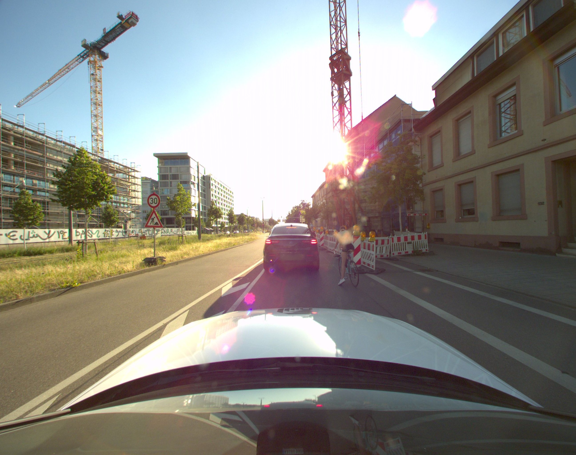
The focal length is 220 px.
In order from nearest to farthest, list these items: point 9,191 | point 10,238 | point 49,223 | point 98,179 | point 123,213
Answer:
point 98,179
point 10,238
point 9,191
point 49,223
point 123,213

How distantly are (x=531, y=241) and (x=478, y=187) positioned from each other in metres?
3.54

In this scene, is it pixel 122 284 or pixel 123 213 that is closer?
pixel 122 284

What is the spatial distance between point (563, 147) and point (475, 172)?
357 cm

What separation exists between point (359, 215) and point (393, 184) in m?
3.95

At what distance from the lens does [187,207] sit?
20990 mm

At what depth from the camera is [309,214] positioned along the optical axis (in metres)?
43.6

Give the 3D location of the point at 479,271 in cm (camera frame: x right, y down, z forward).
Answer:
(602, 142, 692)

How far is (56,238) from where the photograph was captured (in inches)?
1434

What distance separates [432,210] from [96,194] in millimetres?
19983

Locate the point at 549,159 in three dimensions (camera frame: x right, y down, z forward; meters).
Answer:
(9.85, -2.52, 8.26)

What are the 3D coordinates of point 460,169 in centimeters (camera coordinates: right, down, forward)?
(969, -320, 1240)

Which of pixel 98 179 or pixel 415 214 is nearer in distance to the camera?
pixel 98 179

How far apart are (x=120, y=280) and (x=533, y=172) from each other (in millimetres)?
15581

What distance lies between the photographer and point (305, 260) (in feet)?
23.1

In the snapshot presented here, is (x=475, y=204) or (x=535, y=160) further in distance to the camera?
(x=475, y=204)

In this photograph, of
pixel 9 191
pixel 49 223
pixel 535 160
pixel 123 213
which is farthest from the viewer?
pixel 123 213

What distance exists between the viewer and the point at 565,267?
6.49 m

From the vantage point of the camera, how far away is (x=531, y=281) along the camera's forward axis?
18.1 feet

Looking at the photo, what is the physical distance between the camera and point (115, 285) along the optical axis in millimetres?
5977

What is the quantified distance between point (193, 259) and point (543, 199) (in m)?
15.1

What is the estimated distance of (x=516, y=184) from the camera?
9606 millimetres

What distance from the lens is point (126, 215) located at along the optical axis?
201 ft
